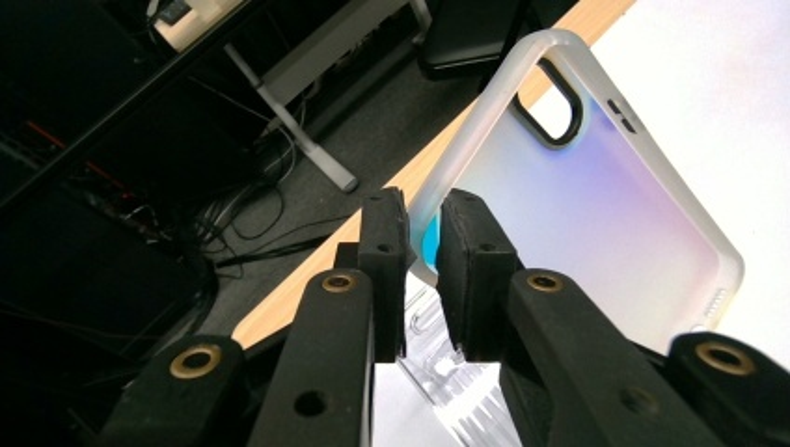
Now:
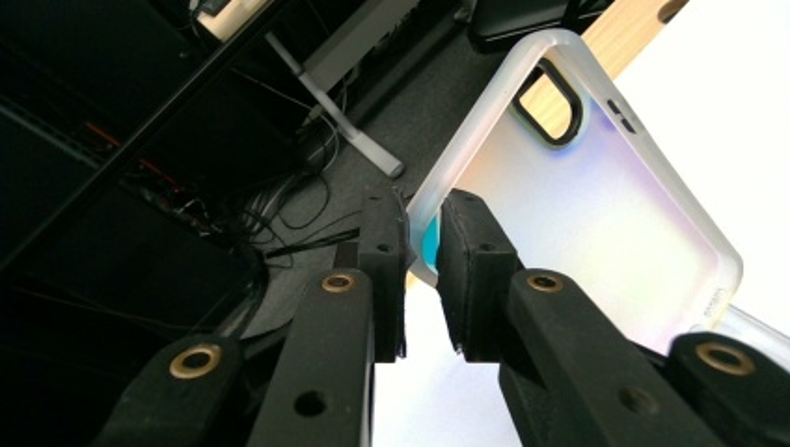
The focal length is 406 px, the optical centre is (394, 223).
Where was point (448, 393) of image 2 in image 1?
hidden
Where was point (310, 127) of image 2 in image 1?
[268, 138]
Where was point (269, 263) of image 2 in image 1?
[219, 273]
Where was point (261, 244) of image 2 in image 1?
[212, 254]
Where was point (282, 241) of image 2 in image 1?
[233, 251]
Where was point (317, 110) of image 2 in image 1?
[276, 122]
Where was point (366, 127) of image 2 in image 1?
[323, 142]
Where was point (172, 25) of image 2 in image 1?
[127, 30]
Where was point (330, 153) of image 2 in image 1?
[287, 165]
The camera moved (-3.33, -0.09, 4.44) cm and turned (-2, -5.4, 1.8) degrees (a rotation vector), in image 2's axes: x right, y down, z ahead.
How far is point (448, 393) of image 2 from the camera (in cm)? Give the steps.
Same point in image 1: hidden, so can't triangulate
Estimated depth ≈ 31.5 cm
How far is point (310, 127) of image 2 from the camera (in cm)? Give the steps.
Same point in image 1: (268, 138)
Lens distortion: small
With the camera's turn undone = (268, 138) rotated by (2, 5.4, -1.8) degrees = (305, 129)
Shift in x = 305 - 310 = -5 px, too small to triangulate
Estimated depth ≈ 188.6 cm
